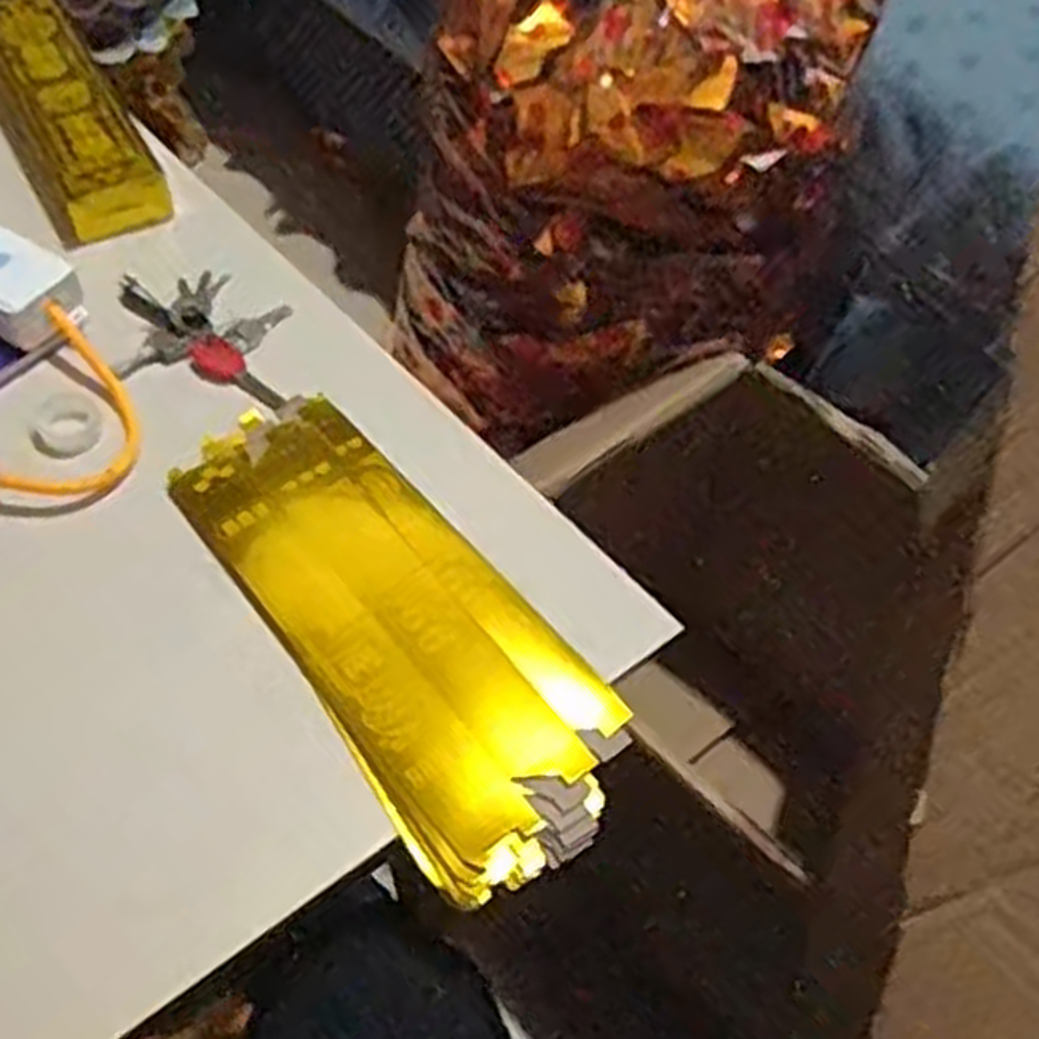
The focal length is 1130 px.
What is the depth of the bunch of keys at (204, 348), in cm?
70.3
